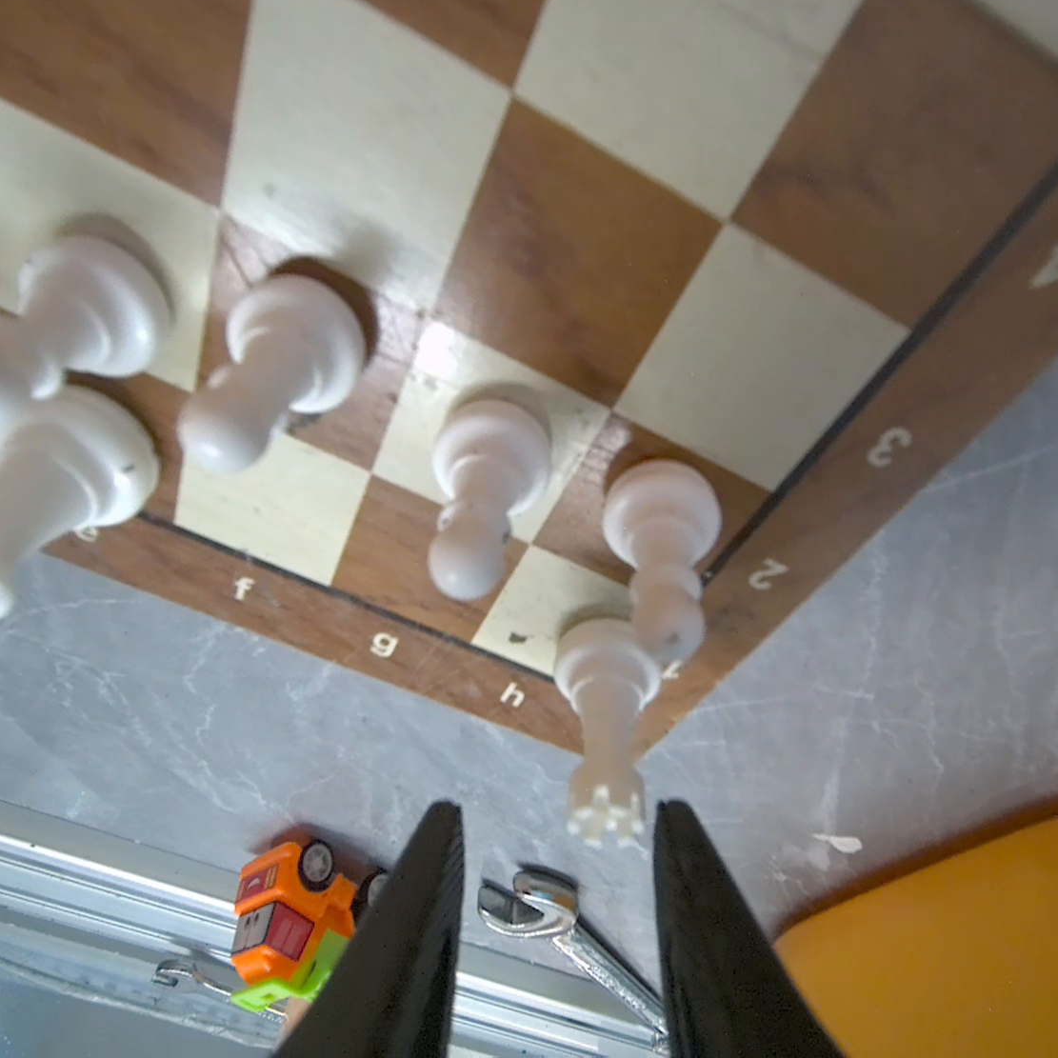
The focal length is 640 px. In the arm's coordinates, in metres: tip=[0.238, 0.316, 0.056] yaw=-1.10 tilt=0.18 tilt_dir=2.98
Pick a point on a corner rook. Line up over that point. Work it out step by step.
Corner rook: pixel (605, 697)
Going straight down, the gripper lands at: (566, 679)
Offset right in the picture ≈ 0.007 m
Offset up in the picture ≈ 0.014 m (measured in the arm's xy plane; from this camera angle, the point appears below the landing spot)
Picture right, in the arm's axes = (cos(yaw), sin(yaw)) = (cos(-1.10), sin(-1.10)) = (0.454, -0.891)
Picture up, in the arm's axes = (-sin(yaw), cos(yaw)) = (0.891, 0.454)
Move = offset right × picture right + offset up × picture up = 0.007 × (0.454, -0.891) + 0.014 × (0.891, 0.454) = (0.016, 0.000) m
Target = tip + move = (0.238, 0.316) + (0.016, 0.000) = (0.254, 0.316) m
Length of the move = √(0.016² + 0.000²) = 0.016 m
Lined up already (within 0.02 m)? 0.016 < 0.02, so yes
